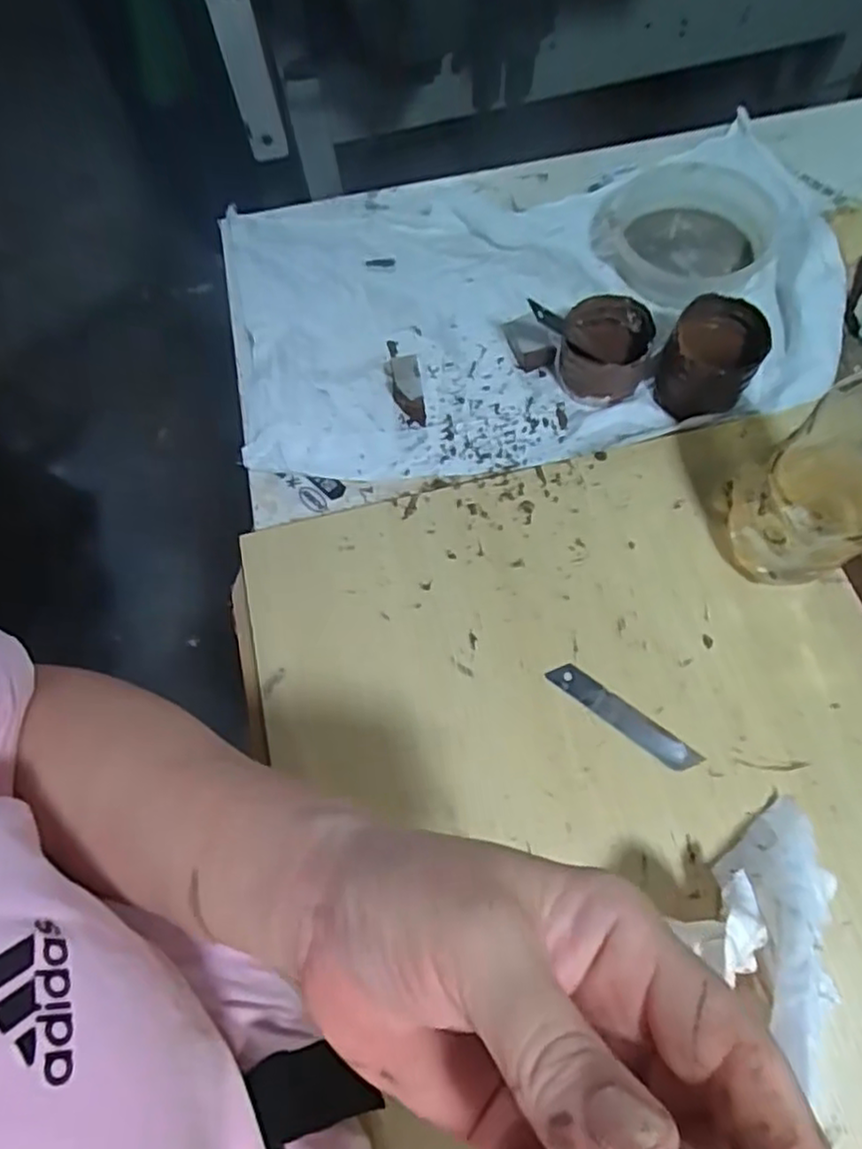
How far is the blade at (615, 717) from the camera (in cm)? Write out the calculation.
Edges: (554, 668), (693, 767)
Actual size ~ 10.5 cm
Size in the image = sqrt((693 - 554)**2 + (767 - 668)**2) = 171 px
Focal length ~ 690 px
Depth = focal length * actual size / size in the image = 690 * 10.5 / 171 = 42.4 cm
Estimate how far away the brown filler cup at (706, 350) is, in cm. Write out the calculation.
Edges: (746, 300), (671, 418)
Actual size ~ 9.9 cm
Size in the image = sqrt((746 - 671)**2 + (418 - 300)**2) = 140 px
Depth = focal length * actual size / size in the image = 690 * 9.9 / 140 = 48.8 cm
